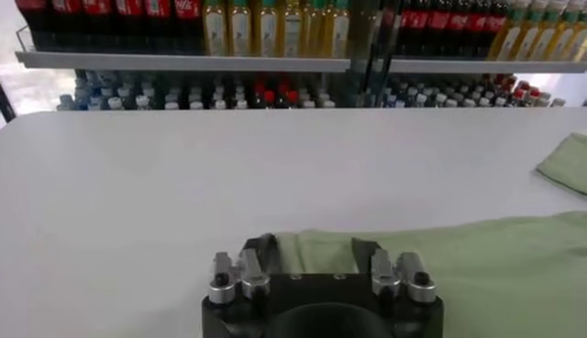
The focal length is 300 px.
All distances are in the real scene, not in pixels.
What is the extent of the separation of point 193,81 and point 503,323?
1094mm

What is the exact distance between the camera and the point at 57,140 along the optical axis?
0.334 m

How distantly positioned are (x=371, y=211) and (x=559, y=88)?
209.1cm

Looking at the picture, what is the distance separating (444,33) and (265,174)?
95.8cm

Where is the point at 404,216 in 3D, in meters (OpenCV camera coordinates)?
(0.104, 0.039, 0.281)

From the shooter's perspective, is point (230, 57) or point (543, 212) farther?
point (230, 57)

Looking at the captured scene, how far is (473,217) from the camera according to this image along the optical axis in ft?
0.947

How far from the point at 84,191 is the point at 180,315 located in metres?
0.162

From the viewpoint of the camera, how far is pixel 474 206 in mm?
303

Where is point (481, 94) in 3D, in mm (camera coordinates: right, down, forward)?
(763, -322, 1217)

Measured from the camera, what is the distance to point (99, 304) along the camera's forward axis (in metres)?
0.192

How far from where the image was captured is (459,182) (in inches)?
13.08

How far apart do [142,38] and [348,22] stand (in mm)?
580

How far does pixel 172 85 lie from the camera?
1039 millimetres

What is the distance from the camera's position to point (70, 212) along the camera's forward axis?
252 mm

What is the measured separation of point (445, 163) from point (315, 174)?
16.6cm

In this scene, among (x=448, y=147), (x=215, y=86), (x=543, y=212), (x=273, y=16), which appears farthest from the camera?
(x=215, y=86)

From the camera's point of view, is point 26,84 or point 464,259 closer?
point 464,259

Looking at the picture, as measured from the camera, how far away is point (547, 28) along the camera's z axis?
1031 mm

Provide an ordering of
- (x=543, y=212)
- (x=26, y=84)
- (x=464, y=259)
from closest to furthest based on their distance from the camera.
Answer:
1. (x=464, y=259)
2. (x=543, y=212)
3. (x=26, y=84)

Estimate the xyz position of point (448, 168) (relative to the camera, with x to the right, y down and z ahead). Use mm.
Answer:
(182, -6, 354)

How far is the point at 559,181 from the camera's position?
349 millimetres

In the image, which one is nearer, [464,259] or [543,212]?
[464,259]
